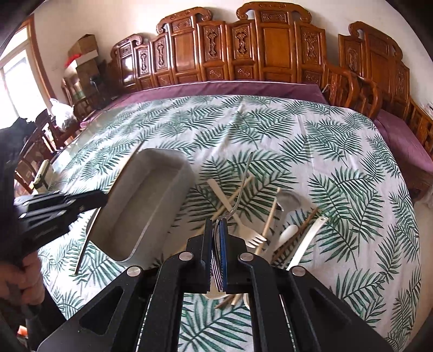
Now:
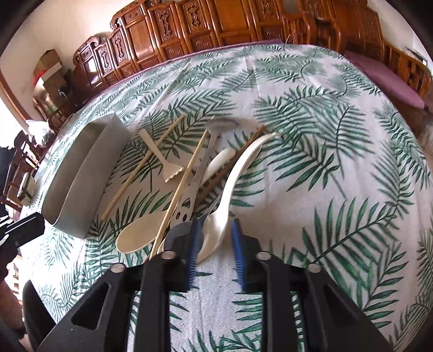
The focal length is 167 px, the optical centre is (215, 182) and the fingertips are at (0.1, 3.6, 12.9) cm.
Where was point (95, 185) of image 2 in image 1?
[164, 226]
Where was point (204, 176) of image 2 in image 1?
[276, 246]
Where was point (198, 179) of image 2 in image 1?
[272, 248]
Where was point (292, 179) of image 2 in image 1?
[329, 253]
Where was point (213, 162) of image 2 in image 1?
[283, 235]
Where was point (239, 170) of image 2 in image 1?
[304, 249]
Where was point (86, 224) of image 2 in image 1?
[149, 260]
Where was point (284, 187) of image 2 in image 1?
[324, 259]
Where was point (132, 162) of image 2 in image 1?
[201, 210]
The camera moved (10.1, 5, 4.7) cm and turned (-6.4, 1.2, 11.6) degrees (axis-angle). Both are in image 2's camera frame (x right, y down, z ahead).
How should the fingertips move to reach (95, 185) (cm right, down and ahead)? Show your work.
Match in image 1: (164, 226)
Lens distortion: too large to triangulate
Depth by eye ≈ 19.3 cm
Right of the camera ≈ -17.0 cm
Down from the camera ≈ 0.4 cm
From the fingertips = (right, down, depth) − fingertips = (-17.0, 0.4, 19.3) − (0.1, 3.6, 12.9) = (-17.1, -3.2, 6.4) cm
Between the fingers? no
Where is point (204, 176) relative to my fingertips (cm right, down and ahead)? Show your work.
Match in image 1: (276, 246)
Lens distortion: too large to triangulate
Depth by eye ≈ 16.5 cm
Right of the camera = (x − centre x) × depth / focal length = (204 − 215) × 16.5 / 167 = -1.1 cm
Down from the camera = (y − centre y) × depth / focal length = (176 − 182) × 16.5 / 167 = -0.6 cm
From the fingertips = (right, down, depth) − fingertips = (-1.1, -0.6, 16.5) − (0.1, 3.6, 12.9) = (-1.2, -4.2, 3.6) cm
Between the fingers? no
